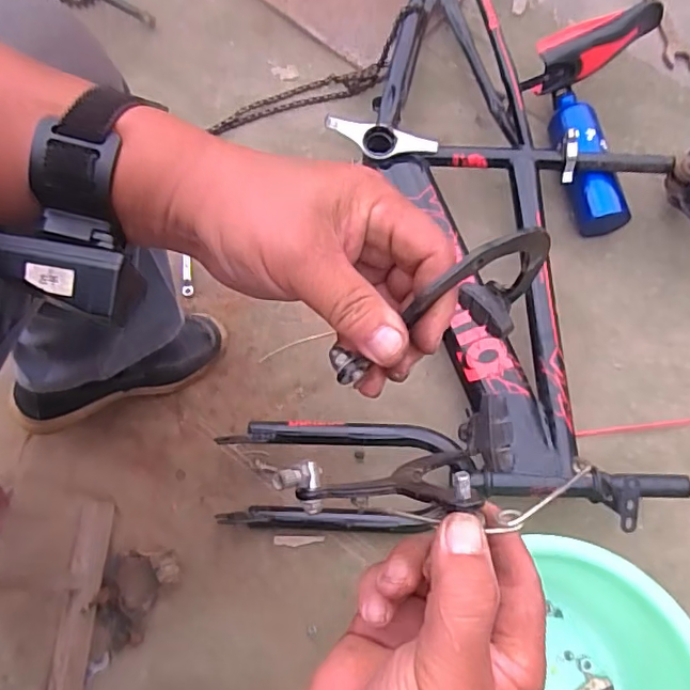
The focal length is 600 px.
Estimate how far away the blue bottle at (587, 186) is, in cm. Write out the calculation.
Edges: (560, 91), (609, 234)
True size: about 22.0 cm
Apparent size = sqrt((609 - 560)^2 + (234 - 91)^2) = 151 px
Distance from the camera = focal length * true size / apparent size = 600 * 22.0 / 151 = 87.4 cm
